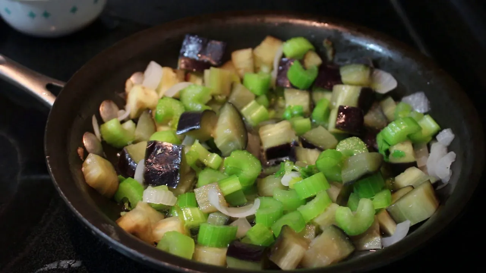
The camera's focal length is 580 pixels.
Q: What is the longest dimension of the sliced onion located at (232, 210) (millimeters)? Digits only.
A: 31
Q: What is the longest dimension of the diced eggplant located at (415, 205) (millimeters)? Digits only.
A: 29
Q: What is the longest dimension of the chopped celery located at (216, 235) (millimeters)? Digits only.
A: 22
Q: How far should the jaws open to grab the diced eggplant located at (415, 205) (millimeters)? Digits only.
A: 19
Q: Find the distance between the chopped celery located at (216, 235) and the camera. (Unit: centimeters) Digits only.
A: 33.7
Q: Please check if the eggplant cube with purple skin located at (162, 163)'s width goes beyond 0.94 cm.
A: Yes
